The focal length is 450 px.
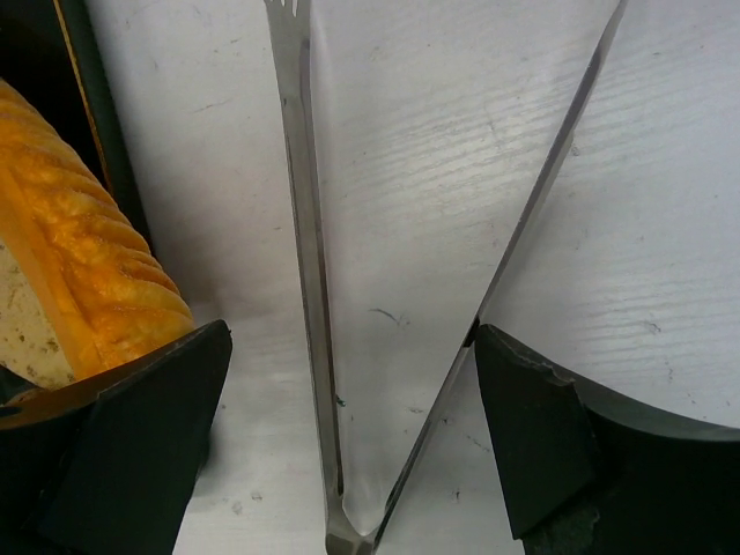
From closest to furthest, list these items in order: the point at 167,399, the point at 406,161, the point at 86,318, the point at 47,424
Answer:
the point at 47,424, the point at 167,399, the point at 86,318, the point at 406,161

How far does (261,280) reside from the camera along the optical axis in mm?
200

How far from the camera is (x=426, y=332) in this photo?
0.18 meters

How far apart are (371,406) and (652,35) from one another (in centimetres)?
16.6

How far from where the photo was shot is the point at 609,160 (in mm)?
150

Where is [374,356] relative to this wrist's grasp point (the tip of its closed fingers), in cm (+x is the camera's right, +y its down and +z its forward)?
(0.8, 1.4, 4.0)

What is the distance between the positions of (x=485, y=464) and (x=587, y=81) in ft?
0.48

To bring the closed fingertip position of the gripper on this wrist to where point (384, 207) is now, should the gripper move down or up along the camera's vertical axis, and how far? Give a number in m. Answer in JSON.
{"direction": "up", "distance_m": 0.046}

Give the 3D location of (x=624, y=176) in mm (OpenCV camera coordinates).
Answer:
(84, -36, 149)

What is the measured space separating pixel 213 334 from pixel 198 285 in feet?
0.27

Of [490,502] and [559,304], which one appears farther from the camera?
[490,502]

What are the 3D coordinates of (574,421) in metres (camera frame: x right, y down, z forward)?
(0.036, 0.024, 0.079)

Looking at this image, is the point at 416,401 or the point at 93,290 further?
the point at 416,401

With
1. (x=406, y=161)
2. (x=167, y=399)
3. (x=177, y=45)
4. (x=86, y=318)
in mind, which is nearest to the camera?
(x=167, y=399)

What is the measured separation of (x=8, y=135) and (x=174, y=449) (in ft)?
0.39

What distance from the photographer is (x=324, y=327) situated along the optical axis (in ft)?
0.64

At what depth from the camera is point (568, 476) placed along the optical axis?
8.1 cm

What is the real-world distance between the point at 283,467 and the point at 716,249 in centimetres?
19.5

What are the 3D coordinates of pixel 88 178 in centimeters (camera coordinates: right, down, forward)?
(-9.8, -3.7, 15.5)

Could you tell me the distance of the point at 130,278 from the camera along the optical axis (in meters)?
0.15

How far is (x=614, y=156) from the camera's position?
0.15m

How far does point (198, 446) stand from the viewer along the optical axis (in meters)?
0.12

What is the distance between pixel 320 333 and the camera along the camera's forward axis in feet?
0.64

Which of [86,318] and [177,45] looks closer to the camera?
[86,318]

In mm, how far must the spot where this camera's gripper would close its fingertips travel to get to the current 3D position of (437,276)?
46

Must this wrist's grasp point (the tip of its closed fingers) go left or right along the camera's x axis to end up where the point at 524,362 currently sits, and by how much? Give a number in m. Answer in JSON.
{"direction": "right", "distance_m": 0.043}
